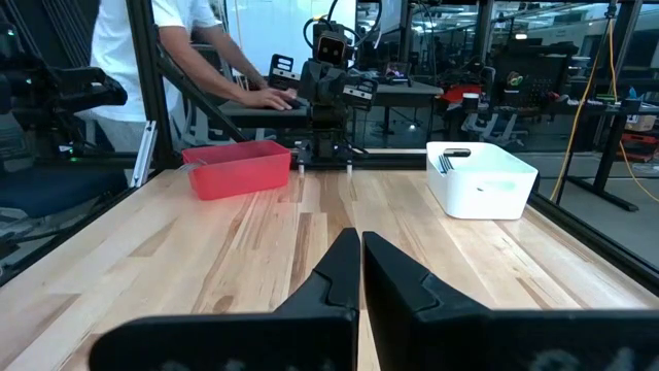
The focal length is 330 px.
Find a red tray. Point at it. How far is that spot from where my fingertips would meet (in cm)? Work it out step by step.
Where the fingertips would meet: pixel (368, 241), depth ≈ 10.9 cm
Red tray: pixel (243, 168), depth ≈ 60.2 cm
Ahead = object depth − fingertip depth = 60.2 − 10.9 = 49.3 cm
Right of the fingertips ≈ -17.7 cm
Down from the fingertips ≈ -4.8 cm
Distance = √(ahead² + right² + down²) = √(49.3² + (-17.7)² + (-4.8)²) = 52.6 cm
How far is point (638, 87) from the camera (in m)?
3.638
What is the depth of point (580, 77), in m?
2.326
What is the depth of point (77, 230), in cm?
48.4
